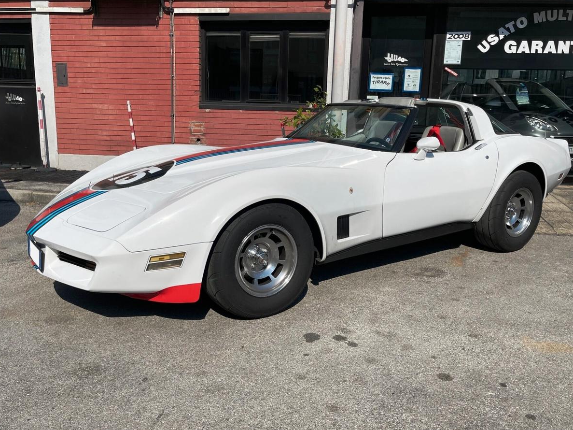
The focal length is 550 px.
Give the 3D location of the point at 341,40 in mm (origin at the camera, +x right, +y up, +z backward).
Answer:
(914, 2926, -9190)

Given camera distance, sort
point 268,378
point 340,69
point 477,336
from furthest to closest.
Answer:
point 340,69 → point 477,336 → point 268,378

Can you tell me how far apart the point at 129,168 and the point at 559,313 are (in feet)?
11.3

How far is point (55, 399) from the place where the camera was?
8.80 ft

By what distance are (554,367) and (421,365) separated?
0.75 meters

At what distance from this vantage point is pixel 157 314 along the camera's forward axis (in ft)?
12.2

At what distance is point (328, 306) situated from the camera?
392 cm

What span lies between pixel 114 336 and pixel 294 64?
7.27 m

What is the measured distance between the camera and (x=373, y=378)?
2.94 metres

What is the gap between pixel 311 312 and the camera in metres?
3.79

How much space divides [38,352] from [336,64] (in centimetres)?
734

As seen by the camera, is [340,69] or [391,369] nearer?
[391,369]

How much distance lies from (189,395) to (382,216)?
2.04m

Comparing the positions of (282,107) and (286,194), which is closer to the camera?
(286,194)

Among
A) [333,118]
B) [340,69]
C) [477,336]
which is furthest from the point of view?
[340,69]

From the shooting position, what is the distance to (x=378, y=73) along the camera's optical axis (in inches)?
377

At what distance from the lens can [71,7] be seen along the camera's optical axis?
32.2ft

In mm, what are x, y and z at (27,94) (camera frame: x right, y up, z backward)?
(-4896, 2278, -10281)

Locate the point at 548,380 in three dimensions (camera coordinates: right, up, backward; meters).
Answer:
(1.41, -0.89, -2.95)

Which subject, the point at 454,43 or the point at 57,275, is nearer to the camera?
the point at 57,275

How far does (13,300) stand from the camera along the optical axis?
3.96m

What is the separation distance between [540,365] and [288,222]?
171cm

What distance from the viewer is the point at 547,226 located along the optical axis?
21.1ft
